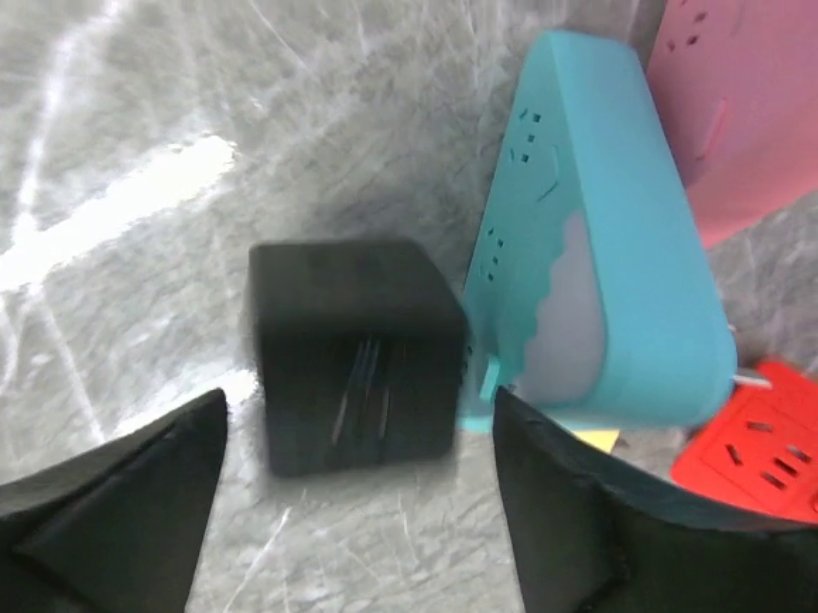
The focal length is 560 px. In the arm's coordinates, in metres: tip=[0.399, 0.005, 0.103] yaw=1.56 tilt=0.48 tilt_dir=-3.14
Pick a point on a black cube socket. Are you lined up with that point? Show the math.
Black cube socket: at (358, 318)
Spot straight below the gripper: (357, 397)
Offset right in the image: about 0.000 m
Offset up in the image: about 0.022 m
Image right, in the arm's axes = (cos(yaw), sin(yaw)) = (cos(1.56), sin(1.56)) = (0.011, 1.000)
Image up, in the arm's axes = (-sin(yaw), cos(yaw)) = (-1.000, 0.011)
Move = offset right * image right + offset up * image up = 0.000 * (0.011, 1.000) + 0.022 * (-1.000, 0.011) = (-0.022, 0.000) m
Goal = tip + move = (0.399, 0.005) + (-0.022, 0.000) = (0.377, 0.005) m
Length of the move = sqrt((-0.022)^2 + 0.000^2) = 0.022 m
Lined up (within 0.02 m)? 0.022 >= 0.02, so no
